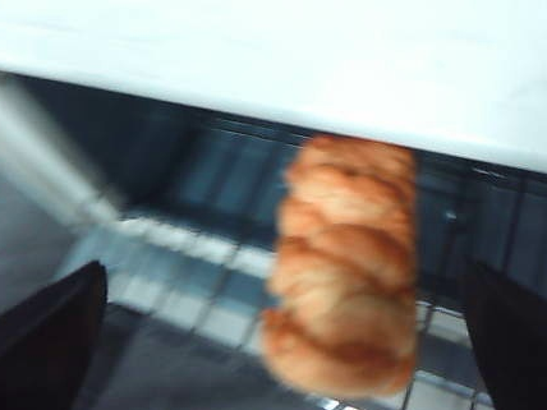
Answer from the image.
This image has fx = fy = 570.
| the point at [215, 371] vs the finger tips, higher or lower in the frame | Lower |
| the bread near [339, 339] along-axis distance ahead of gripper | 5 cm |
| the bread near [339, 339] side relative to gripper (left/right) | Right |
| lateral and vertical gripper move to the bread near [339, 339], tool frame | 2 cm right; 6 cm down |
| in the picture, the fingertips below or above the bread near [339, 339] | Above |
